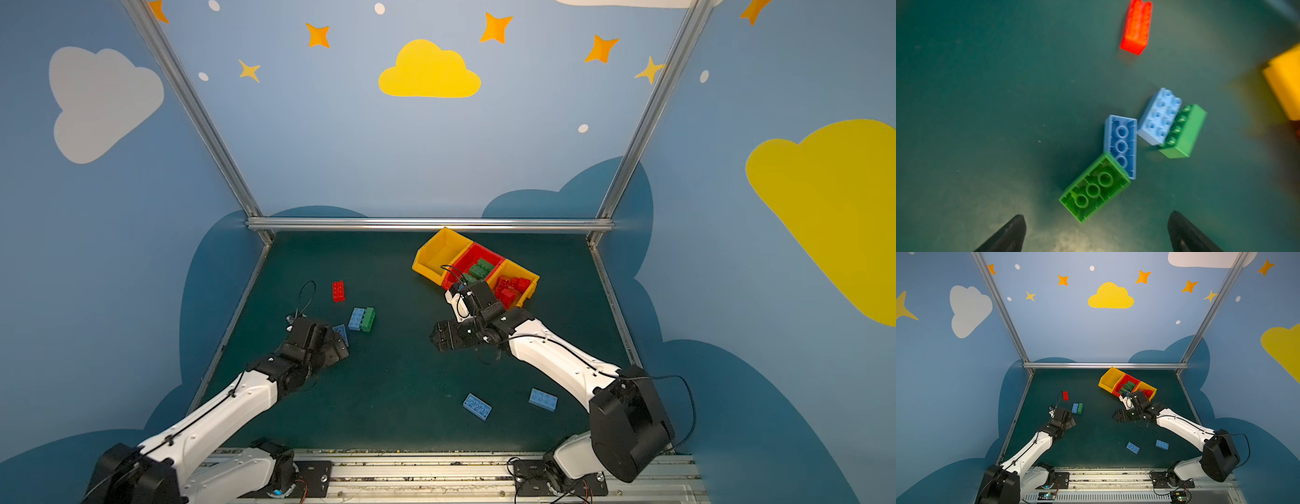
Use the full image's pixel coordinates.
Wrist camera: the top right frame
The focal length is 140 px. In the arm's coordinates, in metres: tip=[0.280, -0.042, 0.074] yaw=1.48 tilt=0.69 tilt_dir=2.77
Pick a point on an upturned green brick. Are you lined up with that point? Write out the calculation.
Upturned green brick: pixel (1095, 189)
Where the gripper would land, going straight down: (1082, 203)
Error right in the image: about 0.012 m
Error up in the image: about 0.012 m
Image right, in the arm's axes = (cos(yaw), sin(yaw)) = (cos(1.48), sin(1.48)) = (0.091, 0.996)
Image up, in the arm's axes = (-sin(yaw), cos(yaw)) = (-0.996, 0.091)
Move = error right * image right + error up * image up = 0.012 * (0.091, 0.996) + 0.012 * (-0.996, 0.091) = (-0.011, 0.013) m
New position = tip + move = (0.280, -0.042) + (-0.011, 0.013) = (0.269, -0.029) m
Length of the move = sqrt((-0.011)^2 + 0.013^2) = 0.017 m
Lined up (within 0.02 m)? 0.017 < 0.02, so yes
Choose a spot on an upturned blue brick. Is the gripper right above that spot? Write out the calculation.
Upturned blue brick: pixel (1122, 146)
Where the gripper would land, going straight down: (1082, 203)
Error right in the image: about 0.045 m
Error up in the image: about 0.054 m
Image right, in the arm's axes = (cos(yaw), sin(yaw)) = (cos(1.48), sin(1.48)) = (0.091, 0.996)
Image up, in the arm's axes = (-sin(yaw), cos(yaw)) = (-0.996, 0.091)
Move = error right * image right + error up * image up = 0.045 * (0.091, 0.996) + 0.054 * (-0.996, 0.091) = (-0.050, 0.050) m
New position = tip + move = (0.280, -0.042) + (-0.050, 0.050) = (0.230, 0.008) m
Length of the move = sqrt((-0.050)^2 + 0.050^2) = 0.071 m
Lined up (within 0.02 m)? 0.071 >= 0.02, so no
